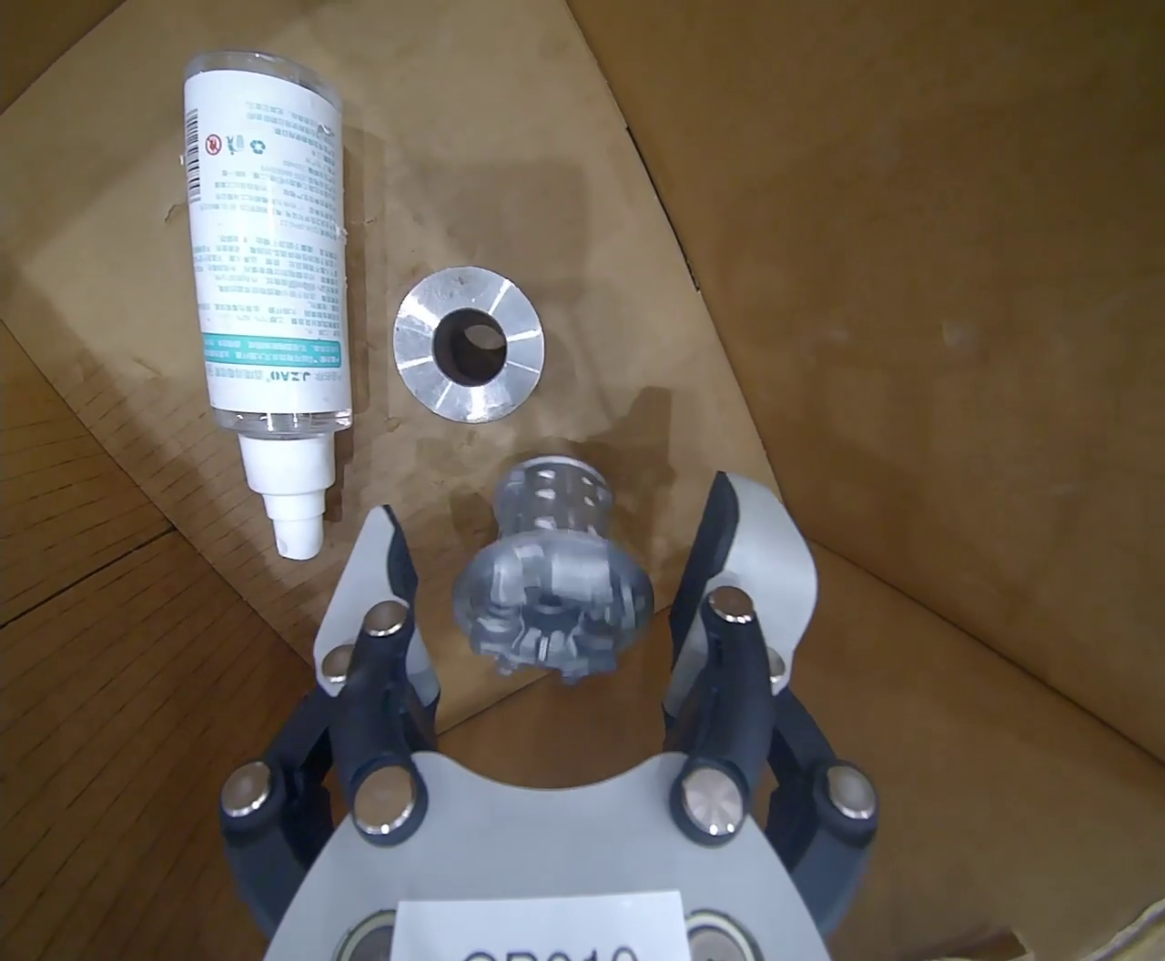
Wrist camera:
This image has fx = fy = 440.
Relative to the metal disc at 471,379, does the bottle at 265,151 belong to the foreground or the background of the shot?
The foreground.
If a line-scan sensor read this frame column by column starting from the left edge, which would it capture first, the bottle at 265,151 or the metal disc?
The bottle.
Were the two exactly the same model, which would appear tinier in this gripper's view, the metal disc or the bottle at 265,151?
The metal disc.
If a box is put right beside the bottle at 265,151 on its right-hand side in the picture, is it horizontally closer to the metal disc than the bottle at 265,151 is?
Yes.
